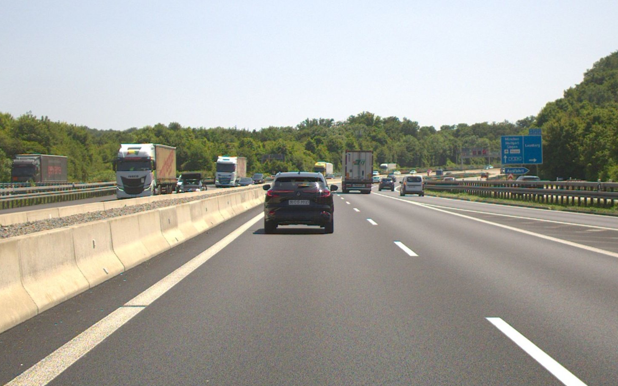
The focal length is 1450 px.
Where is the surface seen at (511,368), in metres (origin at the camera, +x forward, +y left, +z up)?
(11.39, -1.59, -1.37)

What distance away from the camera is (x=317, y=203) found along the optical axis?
3579 cm

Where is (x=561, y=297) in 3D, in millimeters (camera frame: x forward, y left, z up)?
(17715, -3086, -1275)

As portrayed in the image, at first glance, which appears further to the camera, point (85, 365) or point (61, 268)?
point (61, 268)

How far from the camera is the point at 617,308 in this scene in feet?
53.4

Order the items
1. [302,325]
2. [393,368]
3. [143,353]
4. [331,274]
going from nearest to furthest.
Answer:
[393,368]
[143,353]
[302,325]
[331,274]

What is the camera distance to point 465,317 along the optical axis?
598 inches

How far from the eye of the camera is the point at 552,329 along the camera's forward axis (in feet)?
46.6

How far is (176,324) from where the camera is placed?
14.3 meters

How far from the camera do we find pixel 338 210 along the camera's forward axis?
35.9 metres

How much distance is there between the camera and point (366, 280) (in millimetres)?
20037

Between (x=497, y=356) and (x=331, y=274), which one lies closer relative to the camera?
(x=497, y=356)

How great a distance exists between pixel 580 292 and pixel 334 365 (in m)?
7.86

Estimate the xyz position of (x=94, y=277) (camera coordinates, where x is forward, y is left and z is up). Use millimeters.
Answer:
(18785, 2769, -1095)

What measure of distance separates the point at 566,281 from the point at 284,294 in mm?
4395

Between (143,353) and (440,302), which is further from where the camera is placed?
(440,302)

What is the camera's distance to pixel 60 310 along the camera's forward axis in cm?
1575

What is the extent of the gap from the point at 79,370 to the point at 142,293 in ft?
23.3

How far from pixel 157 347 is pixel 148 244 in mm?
12504

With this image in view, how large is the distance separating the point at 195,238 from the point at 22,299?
17.1 meters

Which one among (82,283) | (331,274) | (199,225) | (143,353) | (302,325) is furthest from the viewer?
(199,225)

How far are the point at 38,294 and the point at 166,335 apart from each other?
254cm

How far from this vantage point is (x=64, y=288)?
54.9 feet
